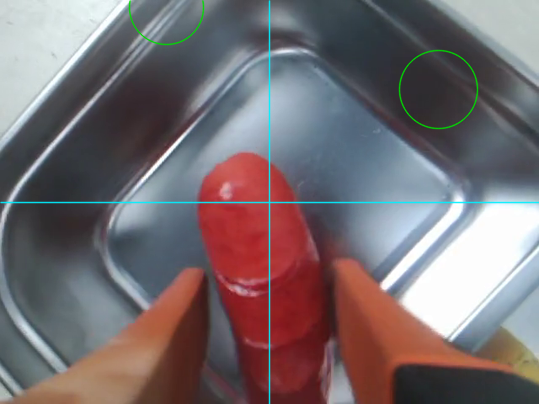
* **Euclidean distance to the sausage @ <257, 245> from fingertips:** 1.1 inches
